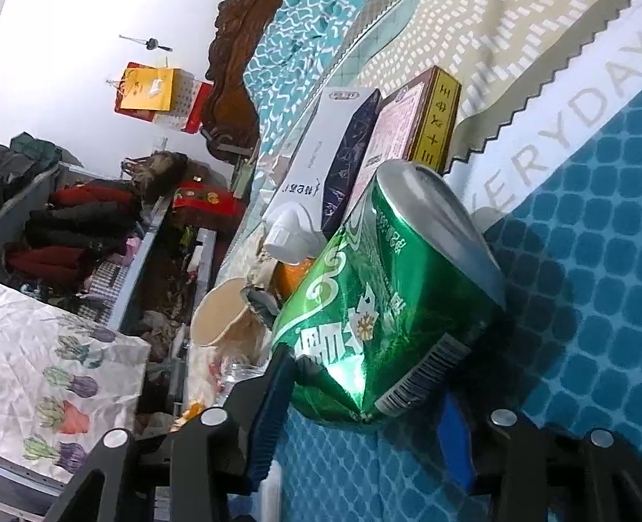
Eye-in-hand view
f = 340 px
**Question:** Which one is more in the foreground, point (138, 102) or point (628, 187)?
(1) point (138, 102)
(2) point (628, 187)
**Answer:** 2

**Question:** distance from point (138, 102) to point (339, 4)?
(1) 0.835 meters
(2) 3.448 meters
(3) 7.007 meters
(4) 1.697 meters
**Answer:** 4

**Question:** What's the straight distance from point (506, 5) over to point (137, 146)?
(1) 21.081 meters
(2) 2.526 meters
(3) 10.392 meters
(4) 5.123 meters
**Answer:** 2

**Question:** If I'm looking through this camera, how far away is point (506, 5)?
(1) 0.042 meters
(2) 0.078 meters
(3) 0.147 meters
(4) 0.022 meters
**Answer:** 3

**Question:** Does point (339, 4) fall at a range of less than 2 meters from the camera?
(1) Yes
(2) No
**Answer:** 1

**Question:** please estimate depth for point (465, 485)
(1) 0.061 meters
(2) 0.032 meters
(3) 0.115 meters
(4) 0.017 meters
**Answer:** 1

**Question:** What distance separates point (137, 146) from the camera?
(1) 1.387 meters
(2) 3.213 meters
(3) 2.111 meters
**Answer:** 3

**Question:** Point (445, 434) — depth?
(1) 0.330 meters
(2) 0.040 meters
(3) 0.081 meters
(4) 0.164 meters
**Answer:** 3

